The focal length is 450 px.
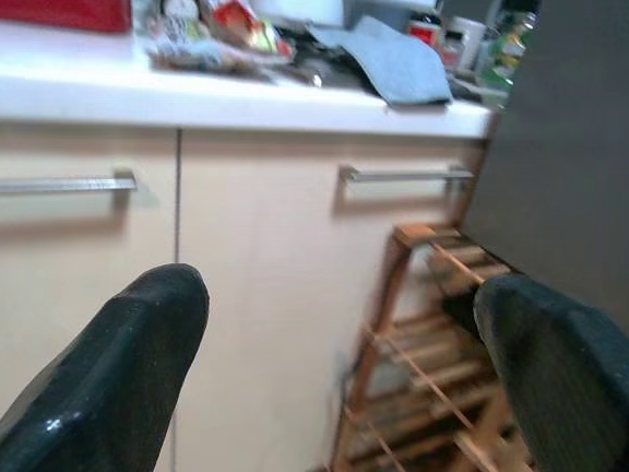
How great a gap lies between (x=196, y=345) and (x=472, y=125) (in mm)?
566

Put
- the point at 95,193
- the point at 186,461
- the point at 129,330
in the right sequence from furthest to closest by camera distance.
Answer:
the point at 186,461 > the point at 95,193 > the point at 129,330

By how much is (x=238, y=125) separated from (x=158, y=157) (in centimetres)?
8.3

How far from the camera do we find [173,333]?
0.082 metres

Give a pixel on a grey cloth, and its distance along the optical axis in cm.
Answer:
(392,59), 53.1 cm

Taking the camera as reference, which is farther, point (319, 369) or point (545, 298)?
point (319, 369)

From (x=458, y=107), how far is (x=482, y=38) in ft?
1.545

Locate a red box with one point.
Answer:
(44, 4)

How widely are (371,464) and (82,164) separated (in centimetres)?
70.8

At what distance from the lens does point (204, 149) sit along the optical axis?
44.4cm

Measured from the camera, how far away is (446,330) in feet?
2.299

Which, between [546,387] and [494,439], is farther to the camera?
[494,439]

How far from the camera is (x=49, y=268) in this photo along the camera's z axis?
429 millimetres

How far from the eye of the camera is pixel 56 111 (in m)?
0.357

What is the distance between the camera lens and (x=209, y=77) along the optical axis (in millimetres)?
447

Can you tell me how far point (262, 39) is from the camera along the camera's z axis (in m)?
0.465

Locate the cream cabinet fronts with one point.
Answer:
[218, 290]

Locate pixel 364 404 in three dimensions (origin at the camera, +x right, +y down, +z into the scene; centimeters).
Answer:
(8.9, 30.5, 79.3)

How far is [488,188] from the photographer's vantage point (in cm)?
55.3

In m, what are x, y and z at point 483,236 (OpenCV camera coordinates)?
(0.215, 0.001, 0.567)
